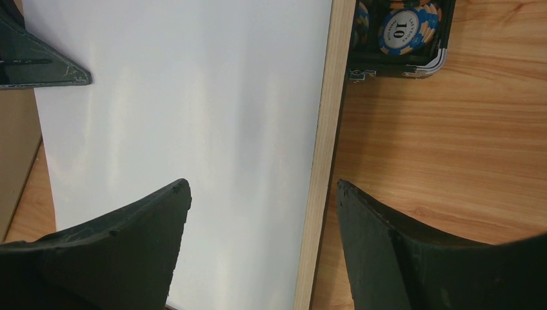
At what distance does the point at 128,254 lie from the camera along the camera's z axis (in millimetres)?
87

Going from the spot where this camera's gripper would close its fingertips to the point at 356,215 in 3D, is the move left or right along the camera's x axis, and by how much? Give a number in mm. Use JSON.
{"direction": "right", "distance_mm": 39}

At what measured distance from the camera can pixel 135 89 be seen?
0.924ft

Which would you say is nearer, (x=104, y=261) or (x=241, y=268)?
(x=104, y=261)

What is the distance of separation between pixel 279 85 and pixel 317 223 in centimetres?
11.7

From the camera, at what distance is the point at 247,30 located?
233 millimetres

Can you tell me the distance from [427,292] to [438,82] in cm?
22.1

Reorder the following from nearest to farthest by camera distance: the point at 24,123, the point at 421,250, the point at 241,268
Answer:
1. the point at 421,250
2. the point at 241,268
3. the point at 24,123

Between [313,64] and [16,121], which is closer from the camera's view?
[313,64]

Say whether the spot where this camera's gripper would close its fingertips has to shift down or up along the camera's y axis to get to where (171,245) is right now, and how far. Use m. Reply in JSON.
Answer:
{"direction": "down", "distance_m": 0.023}

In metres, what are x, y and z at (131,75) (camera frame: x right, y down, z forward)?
(-0.142, -0.079, 0.280)

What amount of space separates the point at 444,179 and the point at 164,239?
0.746 feet

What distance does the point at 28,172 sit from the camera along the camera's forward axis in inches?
15.95

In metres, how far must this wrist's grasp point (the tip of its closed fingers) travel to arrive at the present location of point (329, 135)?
0.084

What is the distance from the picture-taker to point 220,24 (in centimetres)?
24.1

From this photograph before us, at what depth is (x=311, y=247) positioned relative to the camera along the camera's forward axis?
22.9 cm

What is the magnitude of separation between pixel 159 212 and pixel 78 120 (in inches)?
10.60

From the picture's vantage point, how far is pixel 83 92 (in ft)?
0.976

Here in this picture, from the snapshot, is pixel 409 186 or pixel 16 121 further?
pixel 16 121

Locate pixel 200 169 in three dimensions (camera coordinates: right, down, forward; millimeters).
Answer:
(-69, 16, 271)

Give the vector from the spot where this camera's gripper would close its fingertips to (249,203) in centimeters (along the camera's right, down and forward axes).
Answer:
(-1.4, 2.8, 10.8)

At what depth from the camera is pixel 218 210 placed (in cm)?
27.1

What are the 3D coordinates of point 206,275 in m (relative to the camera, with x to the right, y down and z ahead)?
(-0.068, 0.129, 0.291)

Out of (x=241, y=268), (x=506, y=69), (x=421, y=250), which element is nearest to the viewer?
(x=421, y=250)

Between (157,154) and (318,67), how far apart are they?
0.183 m

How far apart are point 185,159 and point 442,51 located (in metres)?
0.237

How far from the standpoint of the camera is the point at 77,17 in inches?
10.98
